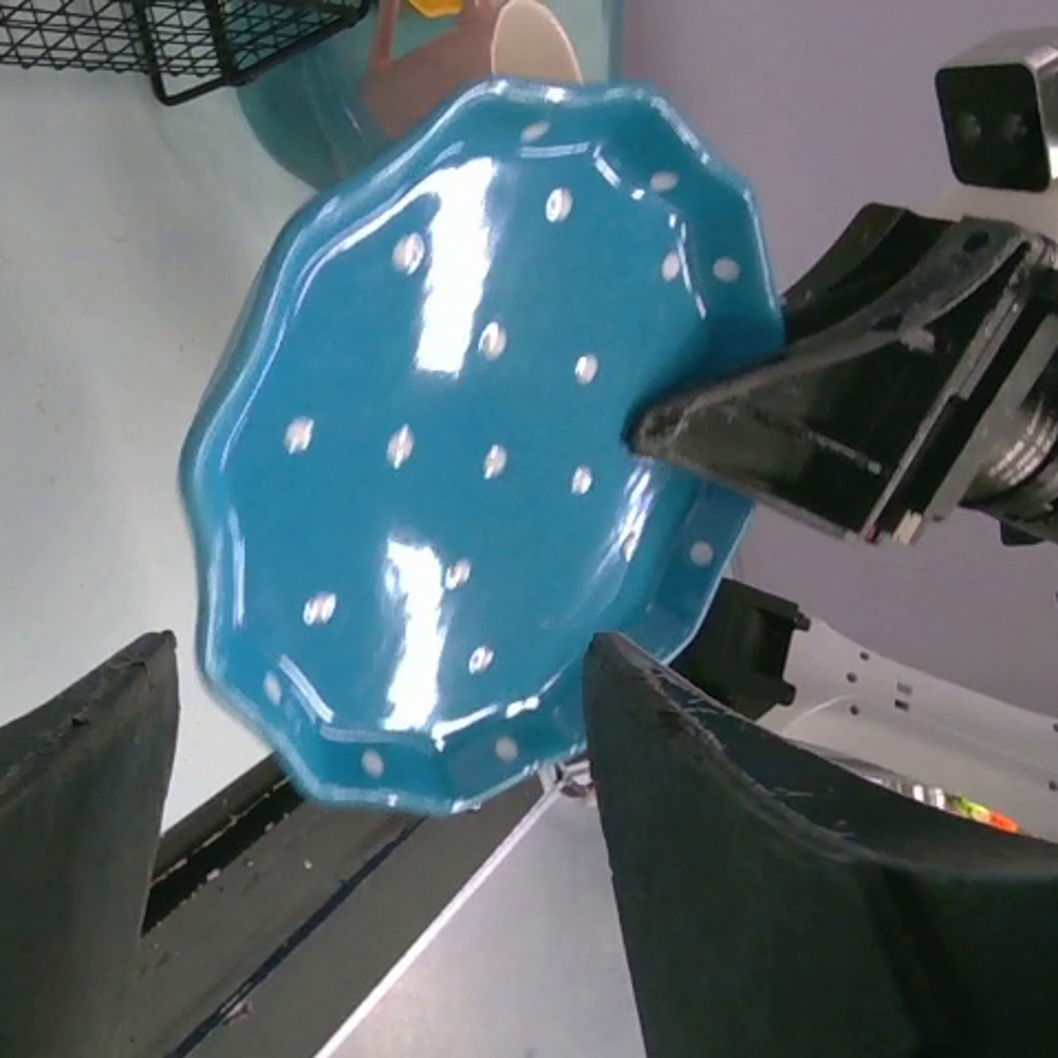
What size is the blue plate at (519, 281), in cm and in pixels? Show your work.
Actual span ≈ 19.0 cm
Edge pixels: (324, 799), (640, 88)
Apparent span = √((640 - 324)² + (799 - 88)²) = 778 px
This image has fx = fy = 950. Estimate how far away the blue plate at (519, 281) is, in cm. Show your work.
Depth = focal length · actual span / apparent span = 950 · 19.0 / 778 = 23.2 cm
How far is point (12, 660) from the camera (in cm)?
36.0
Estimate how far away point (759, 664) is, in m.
0.526
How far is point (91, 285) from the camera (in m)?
0.388
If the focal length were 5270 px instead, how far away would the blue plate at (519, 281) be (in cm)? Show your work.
Depth = focal length · actual span / apparent span = 5270 · 19.0 / 778 = 128.7 cm
